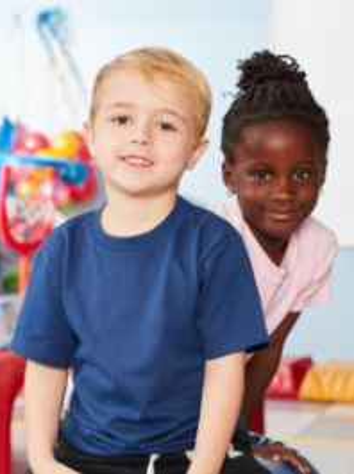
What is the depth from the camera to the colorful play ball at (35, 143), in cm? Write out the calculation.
Edges: (17, 142), (49, 142)
Physical size across the view: about 13.8 cm
Size in pixels = 49 - 17 = 32 px
Focal length: about 1220 px
Depth = focal length * physical size / size in pixels = 1220 * 13.8 / 32 = 526.1 cm
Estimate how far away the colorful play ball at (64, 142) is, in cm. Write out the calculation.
Edges: (50, 143), (82, 143)
Physical size across the view: about 13.9 cm
Size in pixels = 82 - 50 = 32 px
Depth = focal length * physical size / size in pixels = 1220 * 13.9 / 32 = 529.9 cm
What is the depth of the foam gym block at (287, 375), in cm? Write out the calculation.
Edges: (300, 355), (279, 399)
Physical size across the view: about 19.2 cm
Size in pixels = sqrt((300 - 279)^2 + (399 - 355)^2) = 49 px
Depth = focal length * physical size / size in pixels = 1220 * 19.2 / 49 = 478.0 cm
